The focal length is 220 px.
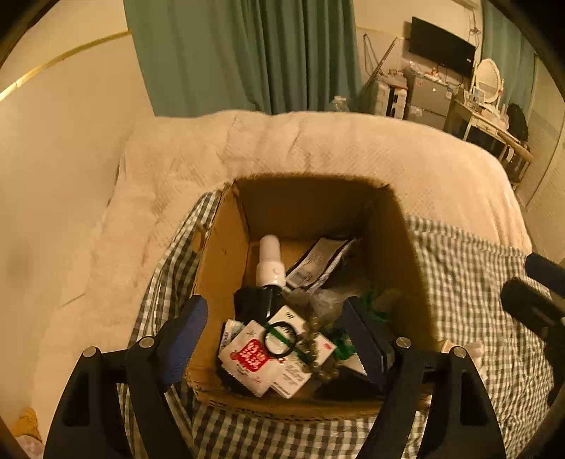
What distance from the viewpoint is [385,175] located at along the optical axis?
15.86 inches

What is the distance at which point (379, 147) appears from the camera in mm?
431

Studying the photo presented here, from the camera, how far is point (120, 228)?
0.429 meters

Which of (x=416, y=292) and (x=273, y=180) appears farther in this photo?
(x=273, y=180)

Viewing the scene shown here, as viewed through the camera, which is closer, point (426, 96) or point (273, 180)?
point (273, 180)

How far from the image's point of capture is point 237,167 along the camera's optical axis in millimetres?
472

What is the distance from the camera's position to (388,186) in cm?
25.0

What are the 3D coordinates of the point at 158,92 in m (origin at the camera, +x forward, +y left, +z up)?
(0.702, 0.521, 0.666)

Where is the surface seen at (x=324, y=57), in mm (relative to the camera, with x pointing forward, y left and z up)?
(1445, -462, 1707)

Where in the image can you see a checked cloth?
[470, 282]

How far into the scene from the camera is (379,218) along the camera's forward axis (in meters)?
0.272

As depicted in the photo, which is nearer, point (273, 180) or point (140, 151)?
point (273, 180)

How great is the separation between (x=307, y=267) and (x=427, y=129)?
0.581 meters

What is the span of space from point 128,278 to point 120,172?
1.243ft

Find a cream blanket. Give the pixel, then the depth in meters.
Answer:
(283,144), 0.474 meters

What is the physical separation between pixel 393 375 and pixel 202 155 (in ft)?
1.867

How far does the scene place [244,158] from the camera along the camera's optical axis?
1.559 ft

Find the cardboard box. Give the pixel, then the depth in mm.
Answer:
(219,268), 241 mm

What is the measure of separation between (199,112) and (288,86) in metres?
1.255

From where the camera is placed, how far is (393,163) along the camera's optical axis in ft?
1.338
